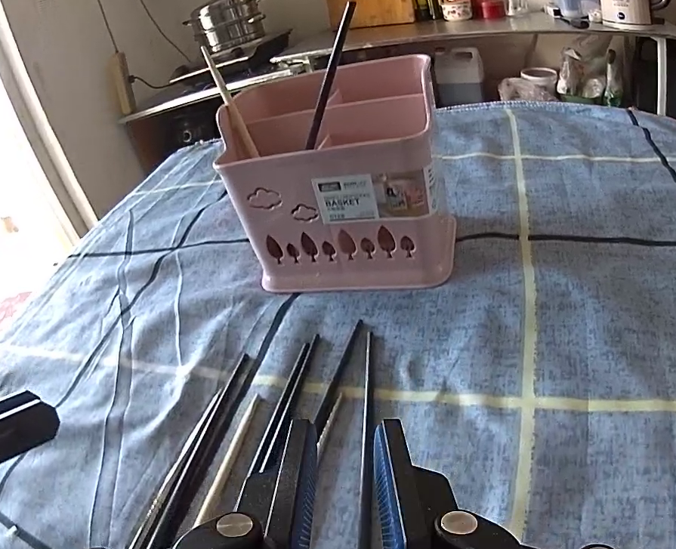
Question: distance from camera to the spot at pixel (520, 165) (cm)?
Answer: around 42.9 cm

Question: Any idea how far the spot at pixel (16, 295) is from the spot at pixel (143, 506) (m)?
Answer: around 2.634 m

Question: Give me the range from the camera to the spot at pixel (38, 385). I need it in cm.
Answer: around 34.0 cm

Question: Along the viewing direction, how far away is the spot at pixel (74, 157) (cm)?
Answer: around 136.0 cm

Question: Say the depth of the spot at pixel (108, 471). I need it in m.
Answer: around 0.249 m

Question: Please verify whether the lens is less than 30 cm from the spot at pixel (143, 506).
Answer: yes

